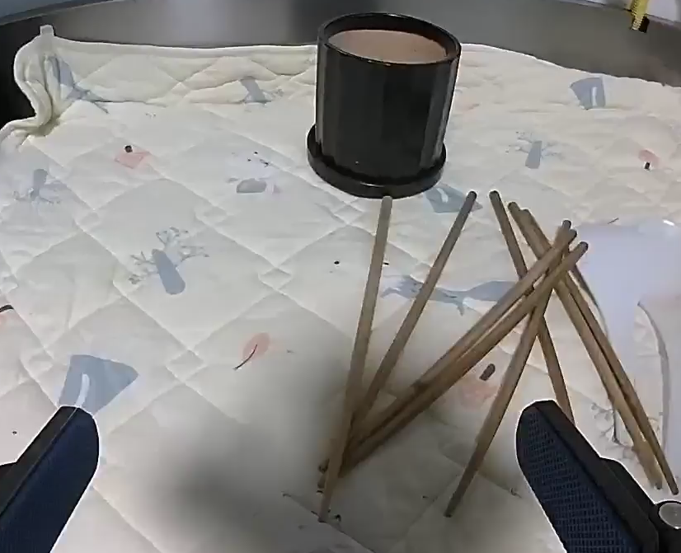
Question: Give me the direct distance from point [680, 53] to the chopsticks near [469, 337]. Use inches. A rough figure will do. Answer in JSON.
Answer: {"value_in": 21}

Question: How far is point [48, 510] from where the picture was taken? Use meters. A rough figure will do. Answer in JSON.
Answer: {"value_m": 0.08}

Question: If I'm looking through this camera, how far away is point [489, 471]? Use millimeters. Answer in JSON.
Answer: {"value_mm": 243}

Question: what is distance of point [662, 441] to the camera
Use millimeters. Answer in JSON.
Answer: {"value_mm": 248}

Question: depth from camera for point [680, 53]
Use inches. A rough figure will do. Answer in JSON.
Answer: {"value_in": 20}

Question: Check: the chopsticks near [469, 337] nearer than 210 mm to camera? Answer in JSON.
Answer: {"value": false}

